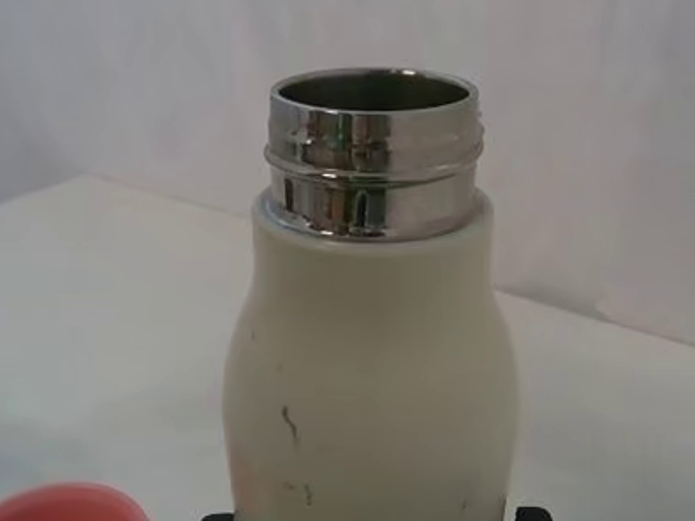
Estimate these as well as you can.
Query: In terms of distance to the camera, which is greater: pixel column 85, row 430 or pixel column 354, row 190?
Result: Pixel column 85, row 430.
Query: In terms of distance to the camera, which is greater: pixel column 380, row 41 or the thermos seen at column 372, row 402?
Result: Pixel column 380, row 41.
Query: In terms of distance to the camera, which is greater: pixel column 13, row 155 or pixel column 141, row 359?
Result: Pixel column 13, row 155.
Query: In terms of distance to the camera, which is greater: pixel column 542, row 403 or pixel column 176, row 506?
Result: Pixel column 542, row 403.
